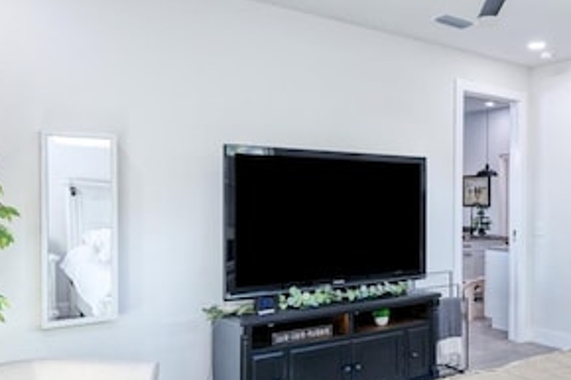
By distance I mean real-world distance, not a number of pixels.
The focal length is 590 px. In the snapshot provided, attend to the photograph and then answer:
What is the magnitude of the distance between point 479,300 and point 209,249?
409cm

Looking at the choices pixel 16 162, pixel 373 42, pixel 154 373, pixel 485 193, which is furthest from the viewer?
pixel 485 193

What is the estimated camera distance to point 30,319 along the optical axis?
11.2 feet

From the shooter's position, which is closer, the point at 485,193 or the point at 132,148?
the point at 132,148

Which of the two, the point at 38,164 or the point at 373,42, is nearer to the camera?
the point at 38,164

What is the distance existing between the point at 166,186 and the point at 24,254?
837 millimetres

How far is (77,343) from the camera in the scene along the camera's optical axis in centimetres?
354

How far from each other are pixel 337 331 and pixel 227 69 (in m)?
1.82

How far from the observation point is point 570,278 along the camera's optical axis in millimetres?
5012

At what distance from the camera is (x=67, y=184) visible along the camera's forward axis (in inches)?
139

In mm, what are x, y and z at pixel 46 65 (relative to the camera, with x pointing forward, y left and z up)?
(3595, 1217, 631)

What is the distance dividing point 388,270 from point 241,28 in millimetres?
1861

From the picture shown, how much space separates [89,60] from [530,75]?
3.86 metres

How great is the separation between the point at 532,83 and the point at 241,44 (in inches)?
117

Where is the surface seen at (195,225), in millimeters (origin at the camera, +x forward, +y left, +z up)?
(3917, 530, -238)

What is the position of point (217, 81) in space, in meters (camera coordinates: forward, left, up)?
(4.03, 0.39, 0.67)

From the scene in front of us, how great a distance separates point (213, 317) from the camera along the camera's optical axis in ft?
11.8

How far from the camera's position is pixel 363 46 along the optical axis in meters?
4.57

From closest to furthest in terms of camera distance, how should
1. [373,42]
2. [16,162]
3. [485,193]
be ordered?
1. [16,162]
2. [373,42]
3. [485,193]

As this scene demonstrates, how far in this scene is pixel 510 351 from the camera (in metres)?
5.03

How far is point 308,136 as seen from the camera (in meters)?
4.30

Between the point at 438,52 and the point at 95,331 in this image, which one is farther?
the point at 438,52

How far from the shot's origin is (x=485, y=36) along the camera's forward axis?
459 centimetres
